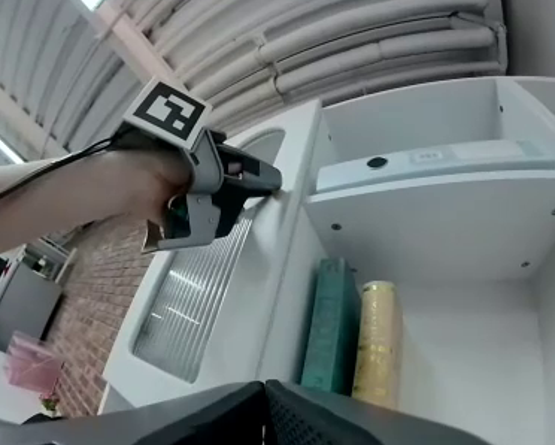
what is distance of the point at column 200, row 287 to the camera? 30.6 cm.
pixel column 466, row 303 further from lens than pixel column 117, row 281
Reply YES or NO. NO.
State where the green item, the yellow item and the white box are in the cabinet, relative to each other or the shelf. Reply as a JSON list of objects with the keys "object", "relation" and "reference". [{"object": "green item", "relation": "next to", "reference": "yellow item"}, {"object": "yellow item", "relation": "under", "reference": "shelf"}, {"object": "white box", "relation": "on", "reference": "shelf"}]
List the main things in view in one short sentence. In view are a hand with a gripper device, an open white cabinet, a green item, a yellow item, a white box, pale pipes and a pink container.
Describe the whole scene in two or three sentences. A hand holds a gripper device with a black-and-white square marker up to a white cabinet door that has a ribbed glass panel. The cabinet is open, with a green item and a yellow item standing upright inside and a white box on the shelf above. Behind it are large pale pipes, a corrugated ceiling and a brick surface.
